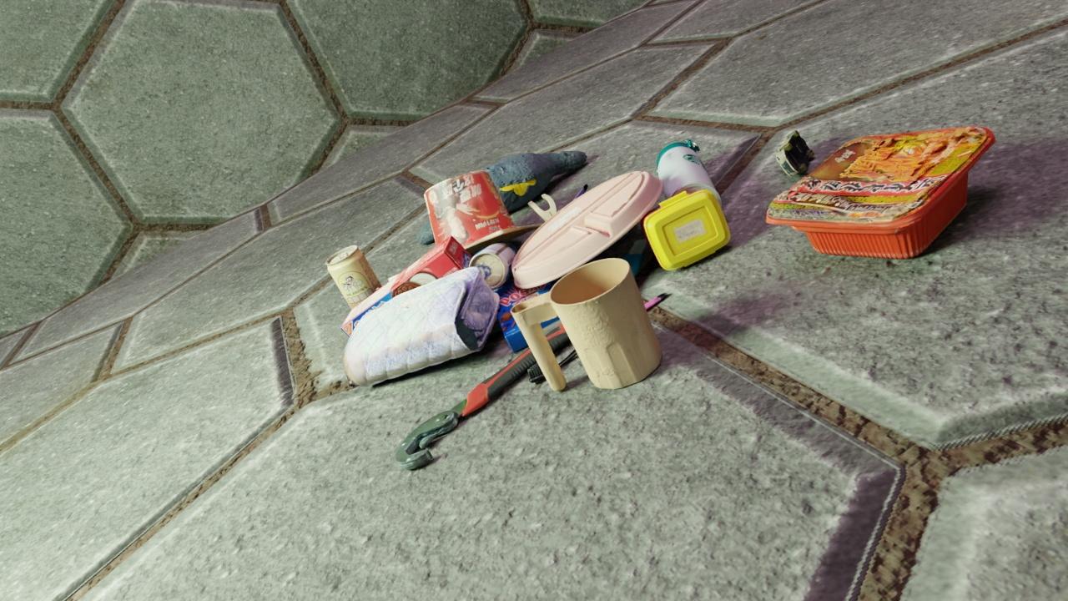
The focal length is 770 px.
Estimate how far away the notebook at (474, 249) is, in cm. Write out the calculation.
Edges: (397, 279), (536, 225)
Real size across the view ≈ 22.6 cm
Apparent size = √((536 - 397)² + (279 - 225)²) = 149 px
Distance = focal length · real size / apparent size = 770 · 22.6 / 149 = 116.8 cm
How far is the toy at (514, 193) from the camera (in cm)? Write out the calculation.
Edges: (417, 240), (583, 152)
Real size across the view ≈ 34.1 cm
Apparent size = √((583 - 417)² + (240 - 152)²) = 188 px
Distance = focal length · real size / apparent size = 770 · 34.1 / 188 = 139.7 cm
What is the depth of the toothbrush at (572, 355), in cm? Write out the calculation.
Edges: (529, 382), (665, 293)
Real size across the view ≈ 17.9 cm
Apparent size = √((665 - 529)² + (382 - 293)²) = 163 px
Distance = focal length · real size / apparent size = 770 · 17.9 / 163 = 84.6 cm
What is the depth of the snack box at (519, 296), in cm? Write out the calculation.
Edges: (512, 282), (512, 352)
Real size across the view ≈ 8.8 cm
Apparent size = 352 - 282 = 70 px
Distance = focal length · real size / apparent size = 770 · 8.8 / 70 = 96.8 cm
